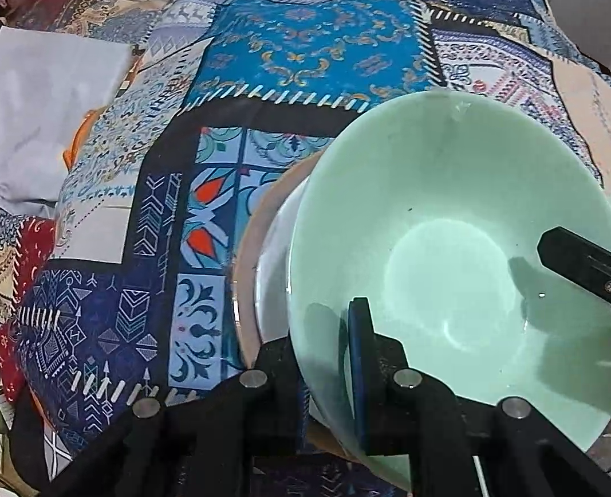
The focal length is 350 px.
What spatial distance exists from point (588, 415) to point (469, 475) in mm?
104

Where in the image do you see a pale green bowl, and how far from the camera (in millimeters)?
[454, 253], 146 millimeters

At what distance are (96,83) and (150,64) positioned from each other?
100mm

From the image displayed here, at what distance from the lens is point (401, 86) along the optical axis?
0.848ft

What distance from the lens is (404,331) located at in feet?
0.45

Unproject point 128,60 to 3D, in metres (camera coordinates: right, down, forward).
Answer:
(-0.249, -0.249, 0.388)

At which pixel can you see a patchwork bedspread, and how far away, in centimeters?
(310,41), 25.9 centimeters

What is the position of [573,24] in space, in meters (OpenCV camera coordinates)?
(1.520, -1.262, 1.264)

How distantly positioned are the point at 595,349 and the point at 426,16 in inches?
13.80

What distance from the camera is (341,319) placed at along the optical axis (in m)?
0.12

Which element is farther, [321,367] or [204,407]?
[321,367]

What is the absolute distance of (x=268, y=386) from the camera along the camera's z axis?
0.08 metres

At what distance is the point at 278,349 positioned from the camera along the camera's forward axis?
93 millimetres

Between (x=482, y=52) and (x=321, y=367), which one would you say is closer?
(x=321, y=367)

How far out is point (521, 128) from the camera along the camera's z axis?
4.71 inches

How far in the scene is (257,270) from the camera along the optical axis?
0.15 metres

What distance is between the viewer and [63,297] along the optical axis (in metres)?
0.18

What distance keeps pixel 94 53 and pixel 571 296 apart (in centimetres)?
56.3

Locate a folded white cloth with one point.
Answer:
[7,120]

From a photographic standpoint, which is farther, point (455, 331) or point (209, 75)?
point (209, 75)
